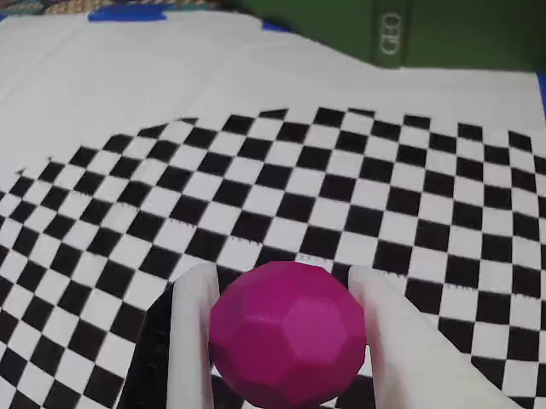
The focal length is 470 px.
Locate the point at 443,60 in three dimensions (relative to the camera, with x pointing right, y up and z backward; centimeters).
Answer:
(11.4, 11.8, -36.2)

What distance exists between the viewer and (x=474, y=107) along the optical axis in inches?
13.19

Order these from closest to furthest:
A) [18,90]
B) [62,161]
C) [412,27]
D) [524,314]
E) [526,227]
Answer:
[524,314]
[526,227]
[62,161]
[412,27]
[18,90]

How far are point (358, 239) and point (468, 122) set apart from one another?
0.453ft

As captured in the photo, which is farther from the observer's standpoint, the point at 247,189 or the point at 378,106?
the point at 378,106

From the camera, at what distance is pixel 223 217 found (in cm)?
26.6

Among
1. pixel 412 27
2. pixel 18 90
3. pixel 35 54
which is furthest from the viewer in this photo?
pixel 35 54

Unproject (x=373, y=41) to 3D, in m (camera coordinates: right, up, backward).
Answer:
(0.052, 0.127, -0.349)

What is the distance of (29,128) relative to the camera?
32.5 cm

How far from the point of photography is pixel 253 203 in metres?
0.274

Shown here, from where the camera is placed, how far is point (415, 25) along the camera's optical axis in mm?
334

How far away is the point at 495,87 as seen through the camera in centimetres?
35.6

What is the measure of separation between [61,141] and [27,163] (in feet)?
0.111

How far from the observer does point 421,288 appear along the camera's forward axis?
0.236 meters

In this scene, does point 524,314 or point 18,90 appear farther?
point 18,90

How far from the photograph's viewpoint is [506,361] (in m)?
0.204

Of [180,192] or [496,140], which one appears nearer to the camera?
[180,192]

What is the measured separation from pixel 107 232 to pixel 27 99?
0.207m

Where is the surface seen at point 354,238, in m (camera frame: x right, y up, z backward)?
(0.026, -0.020, -0.257)

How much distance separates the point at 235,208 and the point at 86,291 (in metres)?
0.102

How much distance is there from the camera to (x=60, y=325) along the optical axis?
0.215 metres

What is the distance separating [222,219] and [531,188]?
200 millimetres

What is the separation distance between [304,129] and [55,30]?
1.188 ft
